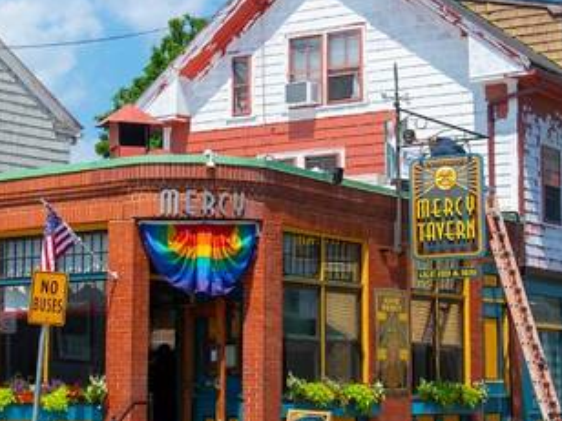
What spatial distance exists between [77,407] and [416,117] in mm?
9345

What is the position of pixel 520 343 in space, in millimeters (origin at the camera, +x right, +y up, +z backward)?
(4041, -2241, -24279)

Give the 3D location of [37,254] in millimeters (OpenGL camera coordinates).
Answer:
(-3379, -603, -20182)

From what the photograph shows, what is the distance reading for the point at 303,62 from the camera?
2796 cm

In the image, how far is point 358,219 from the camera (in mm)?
21316

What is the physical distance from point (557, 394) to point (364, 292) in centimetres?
675

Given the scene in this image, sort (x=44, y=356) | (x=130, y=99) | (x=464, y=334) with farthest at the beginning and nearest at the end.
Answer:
(x=130, y=99), (x=464, y=334), (x=44, y=356)

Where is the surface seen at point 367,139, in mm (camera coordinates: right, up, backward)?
(1612, 1323, -26742)

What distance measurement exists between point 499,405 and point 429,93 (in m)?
5.83

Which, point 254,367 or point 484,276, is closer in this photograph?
point 254,367

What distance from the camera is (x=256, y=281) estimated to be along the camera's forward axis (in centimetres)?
1935

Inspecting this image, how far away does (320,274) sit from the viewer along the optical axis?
2060 cm

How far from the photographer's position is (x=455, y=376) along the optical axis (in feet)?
76.4

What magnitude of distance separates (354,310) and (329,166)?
639 cm

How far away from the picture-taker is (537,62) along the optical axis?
25.3m

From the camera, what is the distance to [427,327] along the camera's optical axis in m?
22.7

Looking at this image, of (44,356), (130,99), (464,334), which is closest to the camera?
(44,356)

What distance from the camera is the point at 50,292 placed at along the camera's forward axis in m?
17.1

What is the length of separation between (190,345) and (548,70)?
9.20 m

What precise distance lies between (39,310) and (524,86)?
453 inches

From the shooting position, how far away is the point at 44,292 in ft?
55.8

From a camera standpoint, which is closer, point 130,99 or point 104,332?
point 104,332

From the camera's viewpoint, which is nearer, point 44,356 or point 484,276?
point 44,356
